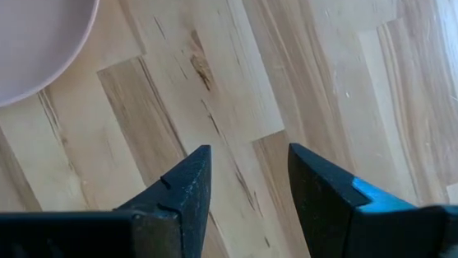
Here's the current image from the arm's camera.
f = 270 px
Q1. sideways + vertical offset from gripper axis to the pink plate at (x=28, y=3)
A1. left: 16.5 cm; up: 6.1 cm

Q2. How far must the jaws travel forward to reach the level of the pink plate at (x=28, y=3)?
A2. 12.5 cm

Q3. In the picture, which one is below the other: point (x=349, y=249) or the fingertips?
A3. point (x=349, y=249)

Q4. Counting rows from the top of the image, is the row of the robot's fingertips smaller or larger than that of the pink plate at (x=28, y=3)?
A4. larger

